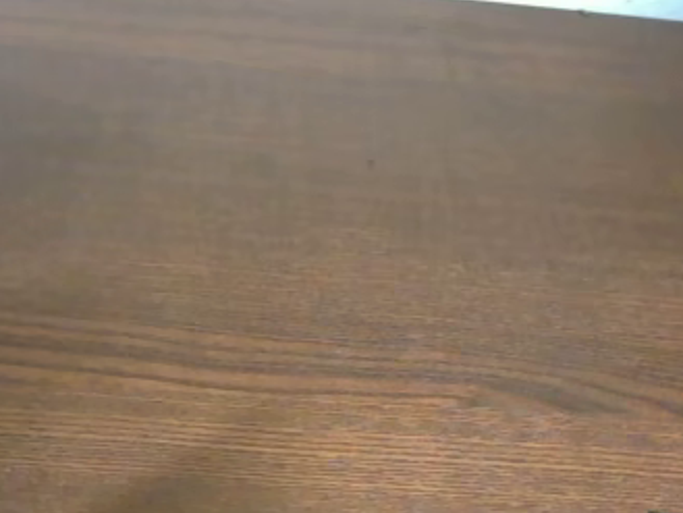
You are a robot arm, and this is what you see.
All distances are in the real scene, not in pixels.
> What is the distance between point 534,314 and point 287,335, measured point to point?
11.8 cm
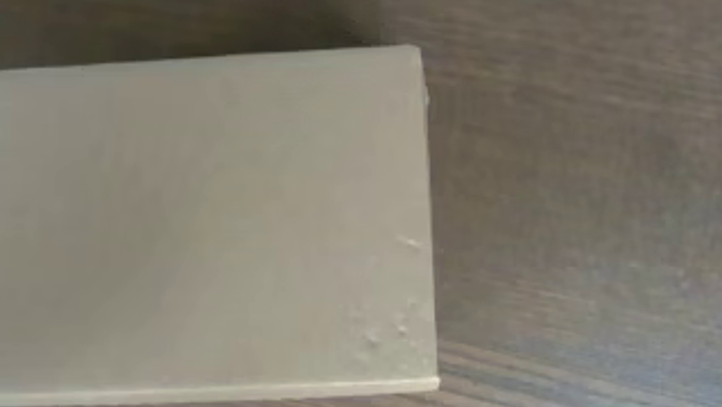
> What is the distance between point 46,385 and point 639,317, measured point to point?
29.5 cm
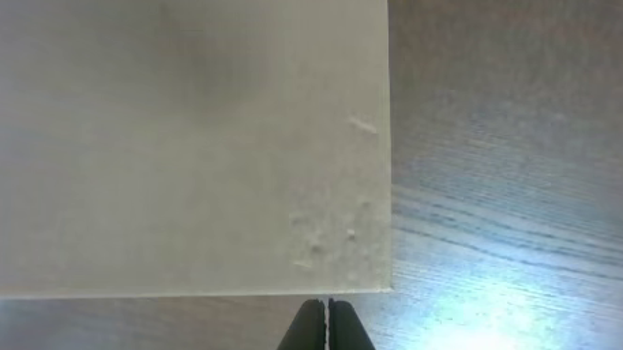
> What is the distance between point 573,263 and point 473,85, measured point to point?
13.5 cm
